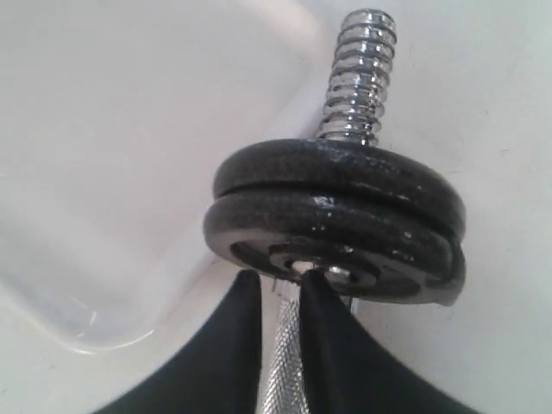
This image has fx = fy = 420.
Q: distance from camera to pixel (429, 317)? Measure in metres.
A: The camera is 0.199 m from pixel (429, 317).
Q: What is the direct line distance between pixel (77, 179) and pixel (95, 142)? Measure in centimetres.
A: Best guess: 2.0 cm.
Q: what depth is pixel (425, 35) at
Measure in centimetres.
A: 22.9 cm from the camera.
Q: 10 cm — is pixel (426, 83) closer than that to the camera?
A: no
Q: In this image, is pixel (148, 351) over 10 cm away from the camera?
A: yes
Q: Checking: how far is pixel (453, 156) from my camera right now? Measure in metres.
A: Approximately 0.214 m.
